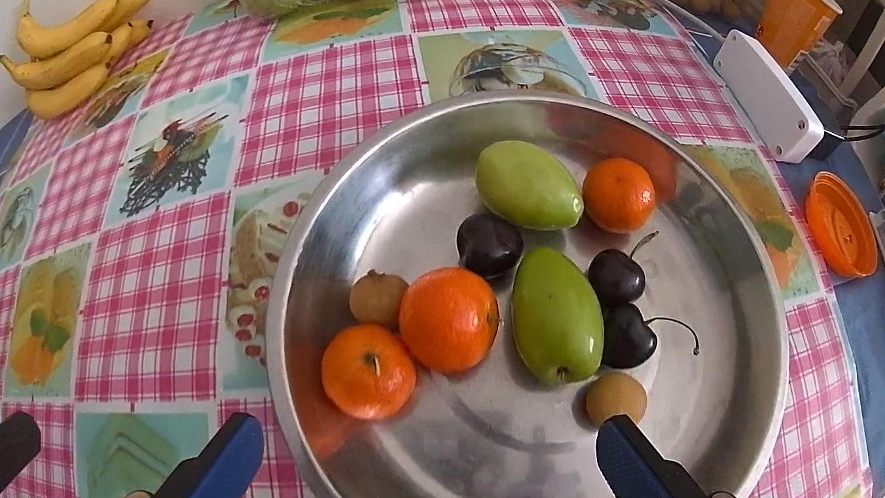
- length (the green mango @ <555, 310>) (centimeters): 5.4
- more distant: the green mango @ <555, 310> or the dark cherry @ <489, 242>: dark cherry
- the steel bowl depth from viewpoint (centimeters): 15.3
